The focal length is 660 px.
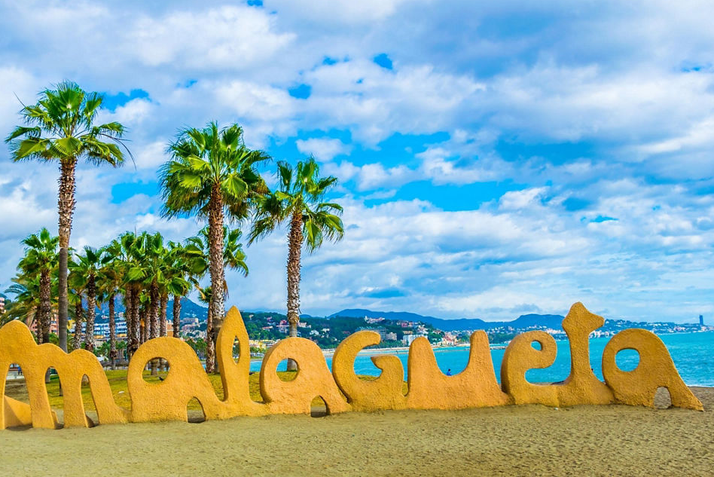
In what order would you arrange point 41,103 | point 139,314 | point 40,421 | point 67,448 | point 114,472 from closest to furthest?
1. point 114,472
2. point 67,448
3. point 40,421
4. point 41,103
5. point 139,314

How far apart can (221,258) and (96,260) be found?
698 inches

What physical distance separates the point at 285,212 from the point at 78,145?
801 cm

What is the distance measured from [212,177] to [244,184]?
1220mm

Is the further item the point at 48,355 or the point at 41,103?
the point at 41,103

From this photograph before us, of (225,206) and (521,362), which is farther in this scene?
(225,206)

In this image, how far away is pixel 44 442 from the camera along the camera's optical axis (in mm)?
13019

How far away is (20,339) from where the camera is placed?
14.5 metres

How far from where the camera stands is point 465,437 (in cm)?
1331

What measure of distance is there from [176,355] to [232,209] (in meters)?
12.4

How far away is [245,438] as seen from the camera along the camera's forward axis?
13439 mm

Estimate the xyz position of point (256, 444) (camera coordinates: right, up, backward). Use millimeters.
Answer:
(-1967, -4032, -12810)

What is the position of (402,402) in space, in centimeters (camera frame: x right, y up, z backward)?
(115, -416, -1677)

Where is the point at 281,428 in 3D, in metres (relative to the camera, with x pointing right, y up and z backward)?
(-1.69, -4.24, -14.67)

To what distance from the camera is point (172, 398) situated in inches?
615

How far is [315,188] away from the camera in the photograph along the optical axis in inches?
1033

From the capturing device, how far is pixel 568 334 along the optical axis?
17415 millimetres

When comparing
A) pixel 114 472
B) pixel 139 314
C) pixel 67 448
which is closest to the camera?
pixel 114 472

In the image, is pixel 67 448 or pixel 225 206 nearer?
pixel 67 448

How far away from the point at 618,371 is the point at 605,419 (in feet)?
9.28

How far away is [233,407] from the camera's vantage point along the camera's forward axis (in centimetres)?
1594

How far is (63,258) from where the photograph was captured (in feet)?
81.7

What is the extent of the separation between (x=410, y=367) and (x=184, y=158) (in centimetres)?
1251
